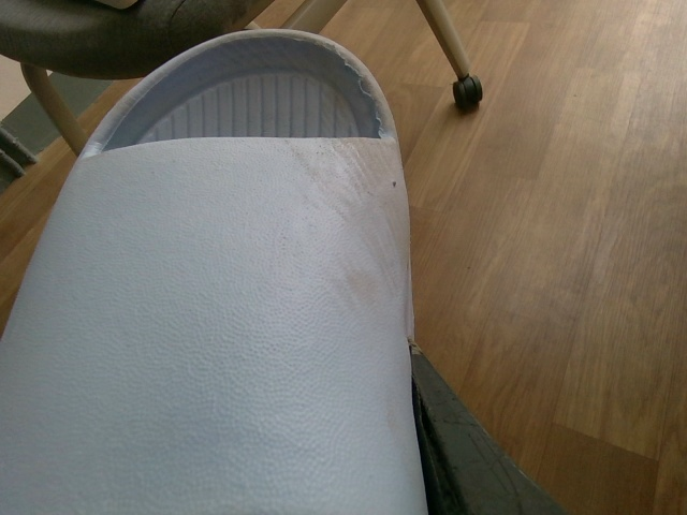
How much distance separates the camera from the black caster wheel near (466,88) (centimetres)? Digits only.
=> 73.7
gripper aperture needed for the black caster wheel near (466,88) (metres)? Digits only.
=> 0.045
